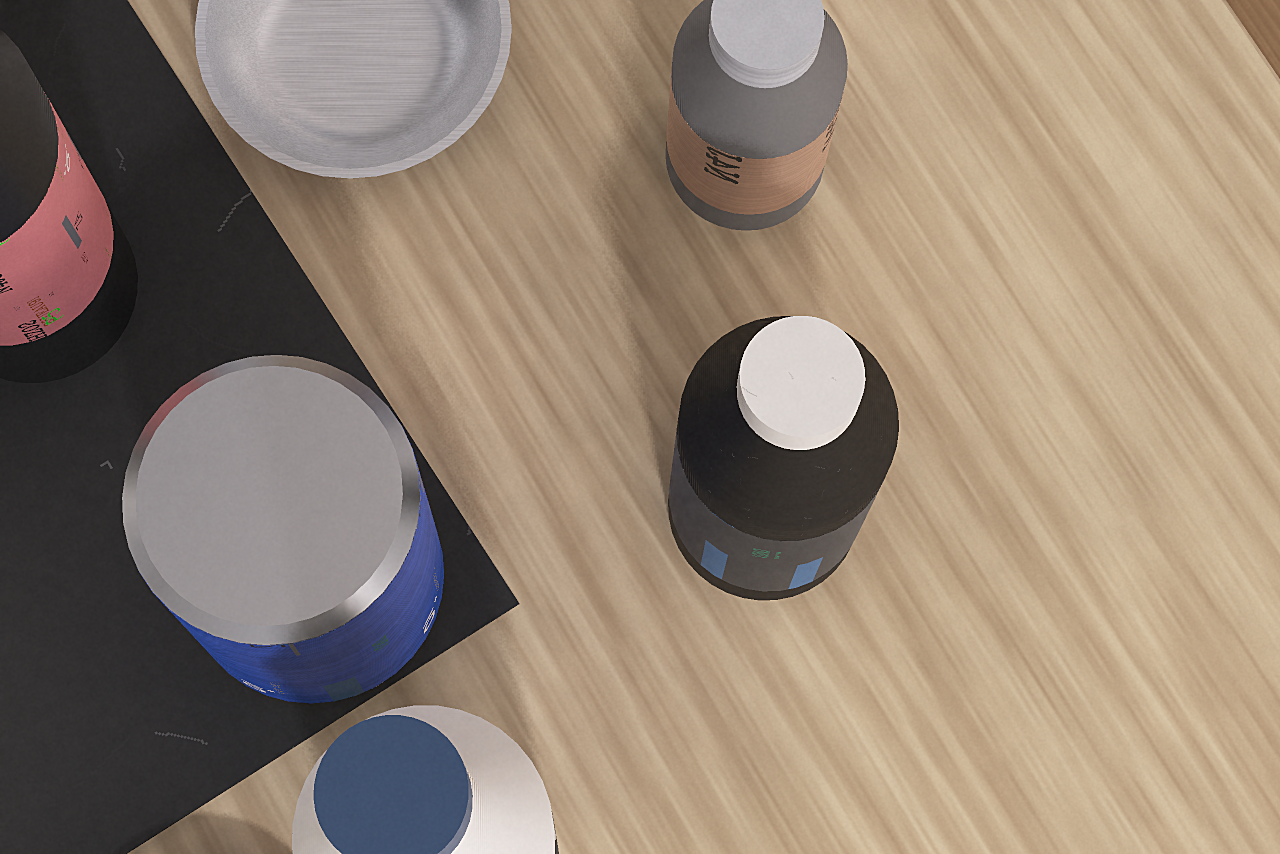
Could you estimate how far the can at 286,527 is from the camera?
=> It's about 624 mm away.
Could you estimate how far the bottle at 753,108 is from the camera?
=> It's about 683 mm away.
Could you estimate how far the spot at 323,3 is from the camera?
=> It's about 774 mm away.
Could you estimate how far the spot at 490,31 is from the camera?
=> It's about 762 mm away.
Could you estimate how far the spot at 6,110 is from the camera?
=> It's about 606 mm away.
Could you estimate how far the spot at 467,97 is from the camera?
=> It's about 759 mm away.
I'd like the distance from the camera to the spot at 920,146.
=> The spot at 920,146 sits about 770 mm away.
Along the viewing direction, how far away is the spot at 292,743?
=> I'd estimate 721 mm.
